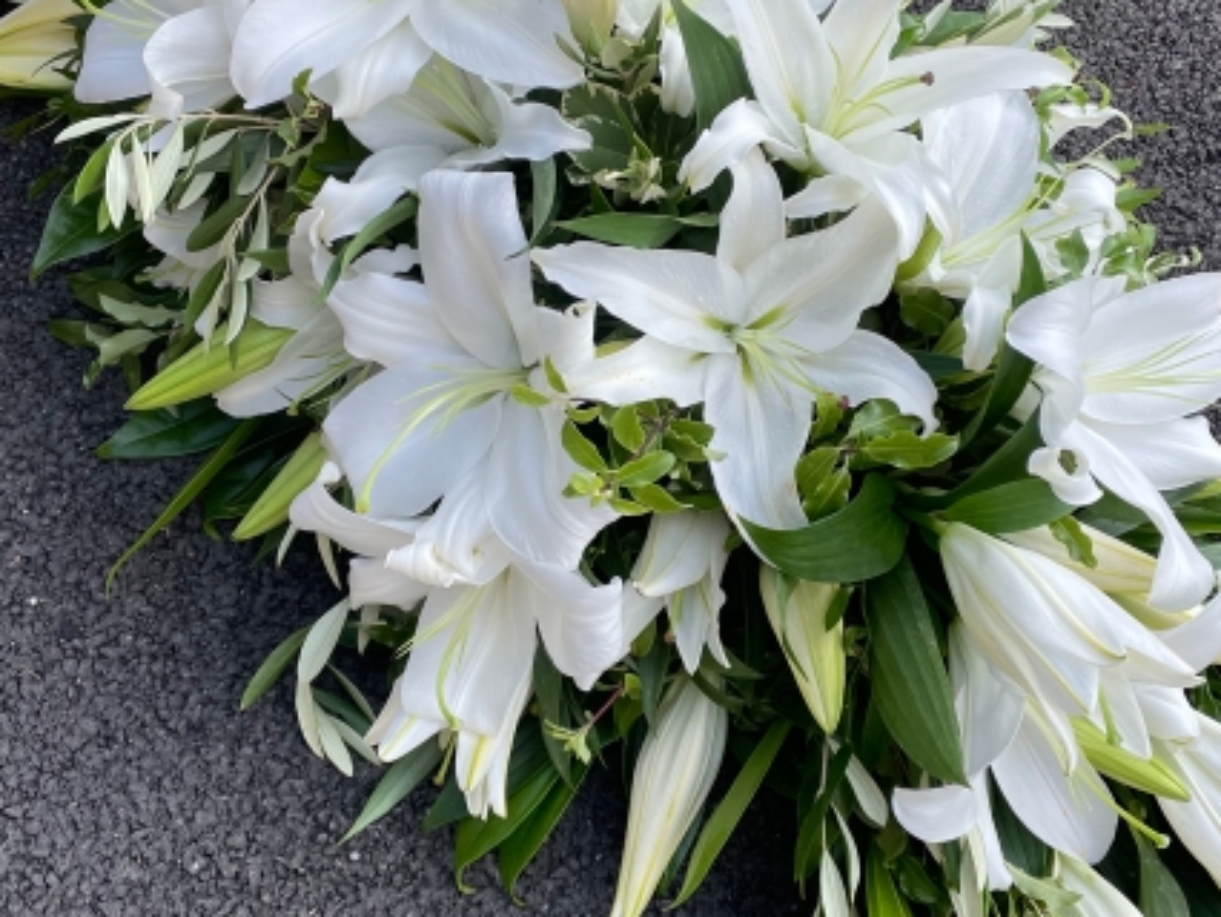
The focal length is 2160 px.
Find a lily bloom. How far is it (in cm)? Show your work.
Position in the image: (749, 333)
Edge pixels: (537, 259), (932, 388)
Size in the image = √((932 − 537)² + (388 − 259)²) = 416 px
Actual size ≈ 15.2 cm
Distance = focal length × actual size / size in the image = 2160 × 15.2 / 416 = 78.9 cm
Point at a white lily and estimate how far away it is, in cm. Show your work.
Position in the image: (462, 385)
Edge pixels: (437, 173), (471, 571)
Size in the image = √((471 − 437)² + (571 − 173)²) = 399 px
Actual size ≈ 14.7 cm
Distance = focal length × actual size / size in the image = 2160 × 14.7 / 399 = 79.6 cm
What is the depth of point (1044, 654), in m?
0.790
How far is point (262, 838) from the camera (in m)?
1.008
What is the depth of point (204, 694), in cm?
103.4
